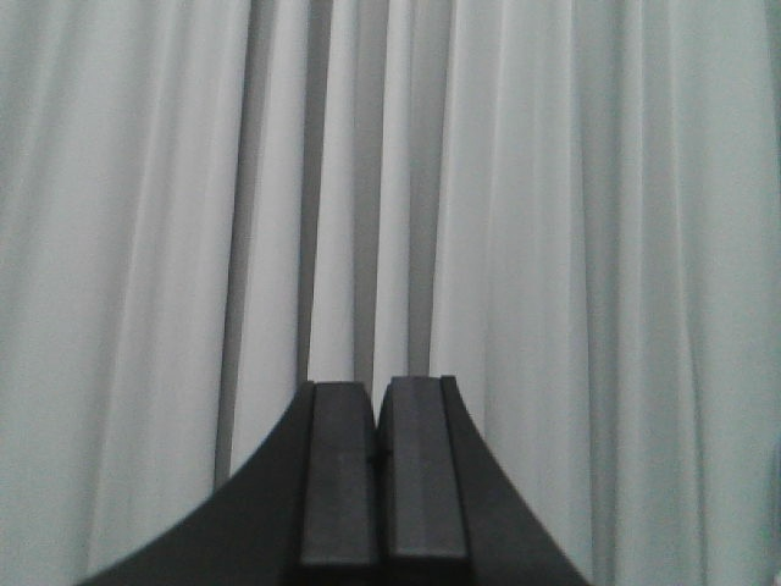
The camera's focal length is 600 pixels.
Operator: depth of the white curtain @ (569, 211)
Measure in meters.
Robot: 0.82
